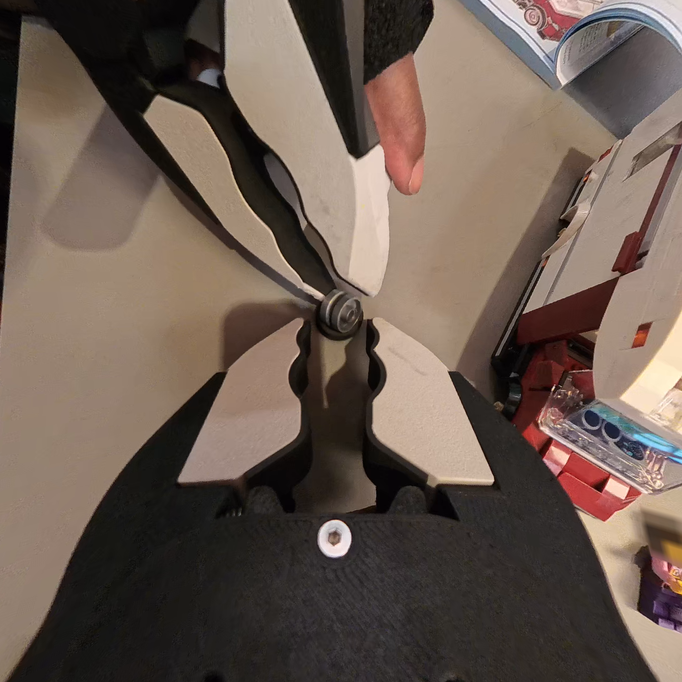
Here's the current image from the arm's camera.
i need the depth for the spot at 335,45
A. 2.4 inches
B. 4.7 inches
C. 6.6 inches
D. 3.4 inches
A. 2.4 inches
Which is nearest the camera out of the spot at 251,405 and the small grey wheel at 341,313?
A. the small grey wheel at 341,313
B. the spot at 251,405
B. the spot at 251,405
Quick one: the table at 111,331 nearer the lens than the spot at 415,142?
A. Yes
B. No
B. No
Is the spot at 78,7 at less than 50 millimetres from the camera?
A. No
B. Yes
A. No
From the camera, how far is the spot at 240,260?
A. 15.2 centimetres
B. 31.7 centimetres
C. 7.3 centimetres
A. 15.2 centimetres
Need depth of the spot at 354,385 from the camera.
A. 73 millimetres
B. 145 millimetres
B. 145 millimetres
